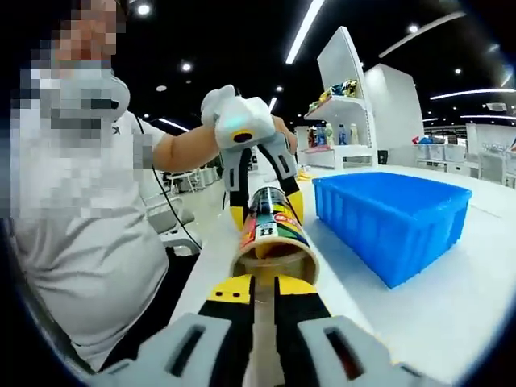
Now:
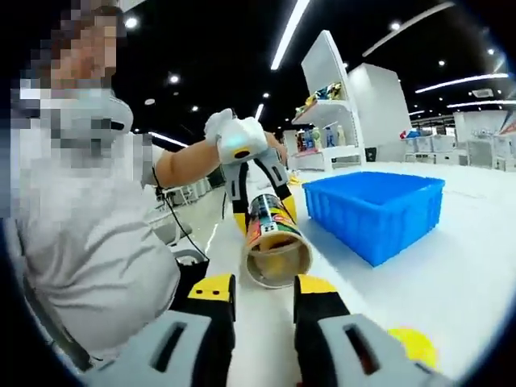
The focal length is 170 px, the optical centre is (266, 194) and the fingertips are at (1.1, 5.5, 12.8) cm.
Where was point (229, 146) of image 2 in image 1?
[228, 127]
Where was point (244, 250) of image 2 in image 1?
[237, 251]
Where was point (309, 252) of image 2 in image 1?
[315, 265]
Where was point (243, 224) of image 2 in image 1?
[239, 219]
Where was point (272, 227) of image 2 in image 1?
[270, 231]
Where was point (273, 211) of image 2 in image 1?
[276, 208]
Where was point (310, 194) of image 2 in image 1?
[321, 191]
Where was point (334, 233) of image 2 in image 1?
[345, 240]
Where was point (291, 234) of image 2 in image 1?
[293, 242]
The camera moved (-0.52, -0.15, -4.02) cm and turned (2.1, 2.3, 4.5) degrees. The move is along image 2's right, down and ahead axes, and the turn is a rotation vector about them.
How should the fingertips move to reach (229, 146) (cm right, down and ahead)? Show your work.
In image 1: (228, 127)
Lens distortion: small
With the camera's turn undone = (228, 127) rotated by (-2.1, -2.3, -4.5) degrees = (216, 137)
Shift in x = 216 - 229 = -13 px
Pixels from centre = 216 - 266 = -50 px
Depth = (focal length * move right - pixels from centre * move ahead) / shift = (170 * (-0.52) - (-50) * (-4.02)) / (-13) = (-88.4 - 201) / (-13) = -289.4 / (-13) = 22.3 cm
Right of the camera ≈ -5.1 cm
Down from the camera ≈ -6.6 cm
Offset = (right, down, depth) - fingertips = (-5.1, -6.6, 22.3) - (1.1, 5.5, 12.8) = (-6.2, -12.1, 9.5) cm
Is that point where the fingertips would close? no
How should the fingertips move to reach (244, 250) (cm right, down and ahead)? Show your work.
In image 1: (237, 251)
Lens distortion: too large to triangulate
Depth ≈ 15.9 cm
Right of the camera ≈ -2.1 cm
Down from the camera ≈ 5.5 cm
Offset = (right, down, depth) - fingertips = (-2.1, 5.5, 15.9) - (1.1, 5.5, 12.8) = (-3.2, 0.0, 3.1) cm
Is that point where the fingertips would close? no
